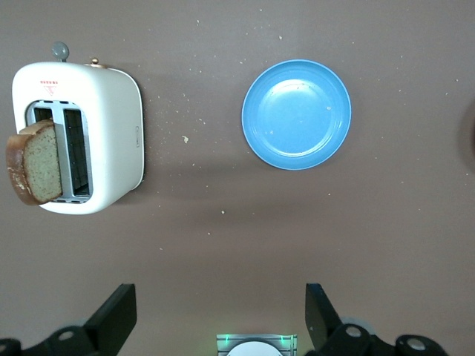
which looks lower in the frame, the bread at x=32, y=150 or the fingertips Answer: the fingertips
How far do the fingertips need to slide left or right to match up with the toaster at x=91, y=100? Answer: 19.4 cm left
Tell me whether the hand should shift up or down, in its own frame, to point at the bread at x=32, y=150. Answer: up
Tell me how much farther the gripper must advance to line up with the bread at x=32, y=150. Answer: 20.7 cm
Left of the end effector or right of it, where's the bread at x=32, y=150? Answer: left
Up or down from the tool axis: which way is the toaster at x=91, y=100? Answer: up
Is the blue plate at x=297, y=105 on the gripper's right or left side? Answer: right
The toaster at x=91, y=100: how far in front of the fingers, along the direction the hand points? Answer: 24.2 cm
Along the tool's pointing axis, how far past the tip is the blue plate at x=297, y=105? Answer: 38.6 cm
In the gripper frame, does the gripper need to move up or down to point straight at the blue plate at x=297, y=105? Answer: up
